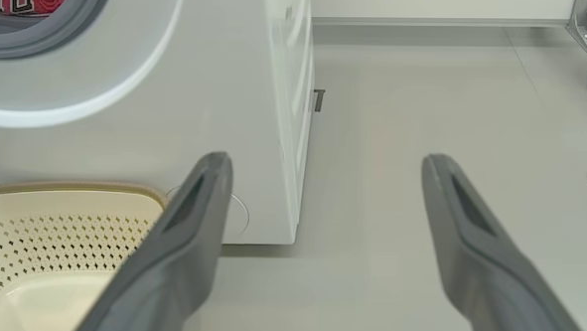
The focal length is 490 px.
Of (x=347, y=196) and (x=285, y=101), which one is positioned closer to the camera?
(x=285, y=101)

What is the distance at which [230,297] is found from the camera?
2.002 feet

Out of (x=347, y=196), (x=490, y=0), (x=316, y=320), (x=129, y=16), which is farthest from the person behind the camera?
(x=490, y=0)

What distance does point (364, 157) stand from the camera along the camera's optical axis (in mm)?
799

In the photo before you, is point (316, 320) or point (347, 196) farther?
point (347, 196)

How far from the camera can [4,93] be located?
1.718 ft

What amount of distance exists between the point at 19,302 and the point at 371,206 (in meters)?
0.474

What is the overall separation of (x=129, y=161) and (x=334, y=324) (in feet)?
0.971

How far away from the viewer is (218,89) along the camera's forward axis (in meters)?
0.481

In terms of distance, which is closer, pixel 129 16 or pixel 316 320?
pixel 129 16

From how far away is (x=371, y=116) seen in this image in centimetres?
88.1

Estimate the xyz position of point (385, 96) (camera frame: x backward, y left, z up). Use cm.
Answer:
(-93.1, -17.6, 13.3)

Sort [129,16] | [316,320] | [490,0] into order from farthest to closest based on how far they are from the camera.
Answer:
1. [490,0]
2. [316,320]
3. [129,16]

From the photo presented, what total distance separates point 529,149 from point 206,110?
559 mm

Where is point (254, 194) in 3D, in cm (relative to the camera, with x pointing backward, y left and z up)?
(-57.5, 4.6, -3.2)

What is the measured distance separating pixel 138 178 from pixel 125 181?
0.018 metres

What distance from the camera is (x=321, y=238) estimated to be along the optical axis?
67.4 centimetres

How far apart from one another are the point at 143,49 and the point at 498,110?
0.659 meters

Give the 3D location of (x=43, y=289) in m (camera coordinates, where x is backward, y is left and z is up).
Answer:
(-0.635, 0.316, -0.155)

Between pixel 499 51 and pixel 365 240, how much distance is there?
625 millimetres

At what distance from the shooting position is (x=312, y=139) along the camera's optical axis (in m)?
0.839

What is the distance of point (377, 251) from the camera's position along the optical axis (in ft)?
2.134

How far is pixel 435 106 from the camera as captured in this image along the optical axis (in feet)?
2.941
